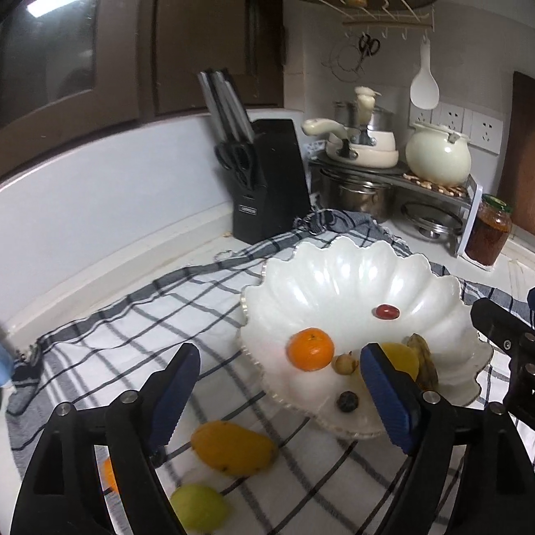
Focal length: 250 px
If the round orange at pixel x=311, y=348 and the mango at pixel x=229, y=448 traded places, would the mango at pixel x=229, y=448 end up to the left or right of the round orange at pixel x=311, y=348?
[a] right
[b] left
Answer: [a]
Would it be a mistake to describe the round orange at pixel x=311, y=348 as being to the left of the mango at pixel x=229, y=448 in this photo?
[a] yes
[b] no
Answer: [a]
